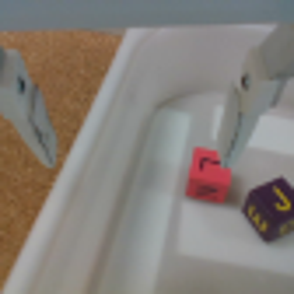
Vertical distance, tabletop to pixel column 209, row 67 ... 37 millimetres.
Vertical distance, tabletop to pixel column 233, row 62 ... 45 millimetres.
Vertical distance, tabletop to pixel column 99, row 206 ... 38 millimetres.
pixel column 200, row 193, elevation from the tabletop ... 16 millimetres.
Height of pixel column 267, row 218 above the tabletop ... 37 millimetres.
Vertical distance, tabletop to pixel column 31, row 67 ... 0 millimetres.
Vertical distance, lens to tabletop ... 308 millimetres.
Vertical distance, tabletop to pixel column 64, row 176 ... 101 millimetres.
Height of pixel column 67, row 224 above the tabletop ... 87 millimetres.
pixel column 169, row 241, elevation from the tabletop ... 0 millimetres.
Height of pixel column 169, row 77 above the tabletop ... 28 millimetres.
